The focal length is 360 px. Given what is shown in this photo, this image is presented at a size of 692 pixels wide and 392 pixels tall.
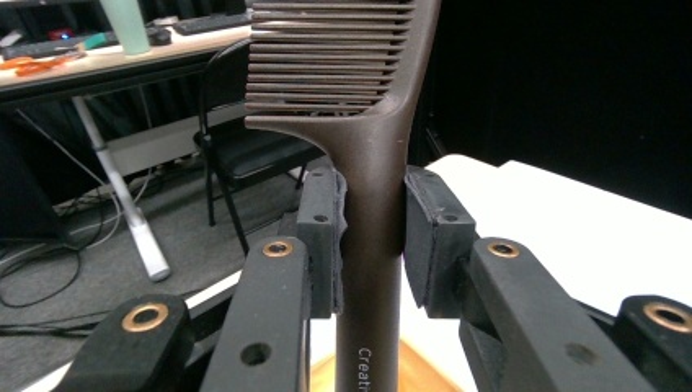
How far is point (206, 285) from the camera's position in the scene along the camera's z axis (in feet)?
4.07

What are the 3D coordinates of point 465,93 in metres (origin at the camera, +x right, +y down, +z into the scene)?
(0.441, -0.377, 1.303)

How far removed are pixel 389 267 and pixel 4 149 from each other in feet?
4.67

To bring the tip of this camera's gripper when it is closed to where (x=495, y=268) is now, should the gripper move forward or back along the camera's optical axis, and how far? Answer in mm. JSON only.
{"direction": "back", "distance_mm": 45}

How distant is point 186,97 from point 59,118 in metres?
0.50

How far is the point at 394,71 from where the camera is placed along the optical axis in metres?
0.10

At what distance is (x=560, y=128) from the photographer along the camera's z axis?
1048 millimetres

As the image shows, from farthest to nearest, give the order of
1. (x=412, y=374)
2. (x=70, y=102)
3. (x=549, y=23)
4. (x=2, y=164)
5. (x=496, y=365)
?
(x=70, y=102) → (x=2, y=164) → (x=549, y=23) → (x=412, y=374) → (x=496, y=365)

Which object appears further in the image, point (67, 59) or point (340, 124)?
point (67, 59)

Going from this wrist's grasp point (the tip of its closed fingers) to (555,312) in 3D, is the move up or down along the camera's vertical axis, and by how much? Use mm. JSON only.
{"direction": "down", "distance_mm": 17}

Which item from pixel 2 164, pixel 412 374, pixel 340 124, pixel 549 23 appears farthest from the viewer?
pixel 2 164

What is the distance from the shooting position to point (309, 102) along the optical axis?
102 millimetres

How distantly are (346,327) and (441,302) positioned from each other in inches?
1.37

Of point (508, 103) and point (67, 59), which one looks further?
point (508, 103)

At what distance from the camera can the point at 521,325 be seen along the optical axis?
5.4cm

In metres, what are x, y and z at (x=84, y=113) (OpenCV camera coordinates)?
(-0.906, -0.286, 1.214)

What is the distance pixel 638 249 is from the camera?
0.37m

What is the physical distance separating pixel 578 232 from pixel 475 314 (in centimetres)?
39.7

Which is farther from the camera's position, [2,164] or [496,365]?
[2,164]

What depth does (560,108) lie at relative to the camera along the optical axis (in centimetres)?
102.9

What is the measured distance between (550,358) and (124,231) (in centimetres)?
176.2

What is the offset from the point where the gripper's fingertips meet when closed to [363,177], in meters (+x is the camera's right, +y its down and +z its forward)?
(-0.005, -0.007, -0.012)

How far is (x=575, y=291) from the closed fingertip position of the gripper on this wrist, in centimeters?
30.8

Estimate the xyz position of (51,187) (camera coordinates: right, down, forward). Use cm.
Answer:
(-120.3, -3.8, 143.3)

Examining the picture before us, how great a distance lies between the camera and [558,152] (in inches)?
42.35

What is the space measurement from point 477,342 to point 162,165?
2.04 metres

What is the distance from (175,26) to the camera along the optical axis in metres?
1.25
